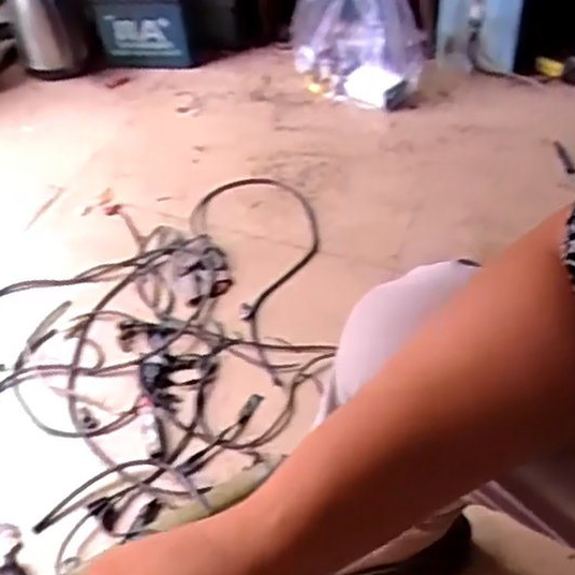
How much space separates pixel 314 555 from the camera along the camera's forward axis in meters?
0.33

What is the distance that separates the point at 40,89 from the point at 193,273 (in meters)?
0.67

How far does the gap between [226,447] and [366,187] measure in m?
0.58

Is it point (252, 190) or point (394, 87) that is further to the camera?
point (394, 87)

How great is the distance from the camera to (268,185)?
130.1cm

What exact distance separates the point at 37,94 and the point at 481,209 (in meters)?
0.93

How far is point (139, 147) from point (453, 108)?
24.30 inches

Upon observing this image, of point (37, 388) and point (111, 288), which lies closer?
point (37, 388)

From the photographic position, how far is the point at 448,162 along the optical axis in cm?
135.8

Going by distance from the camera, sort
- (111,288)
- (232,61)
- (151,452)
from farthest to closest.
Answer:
(232,61) → (111,288) → (151,452)

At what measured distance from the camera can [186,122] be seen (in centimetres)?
145.7

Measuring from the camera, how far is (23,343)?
1.06 m

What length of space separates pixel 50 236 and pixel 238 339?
43.5cm

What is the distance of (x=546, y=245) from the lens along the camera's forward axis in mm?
368

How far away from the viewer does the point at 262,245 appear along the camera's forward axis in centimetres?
120.8

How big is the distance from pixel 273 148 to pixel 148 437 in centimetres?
64.8

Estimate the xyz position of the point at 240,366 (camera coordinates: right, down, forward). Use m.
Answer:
(-0.065, 0.110, 1.037)

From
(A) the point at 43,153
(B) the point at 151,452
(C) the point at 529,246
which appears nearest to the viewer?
(C) the point at 529,246

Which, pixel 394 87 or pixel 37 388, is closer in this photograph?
pixel 37 388

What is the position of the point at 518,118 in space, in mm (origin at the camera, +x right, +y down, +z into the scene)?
(457, -334, 1440)

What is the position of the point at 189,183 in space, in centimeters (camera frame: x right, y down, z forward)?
(-17.3, -18.3, 131.3)

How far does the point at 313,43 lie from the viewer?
1516 millimetres

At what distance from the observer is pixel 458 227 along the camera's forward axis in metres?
1.18
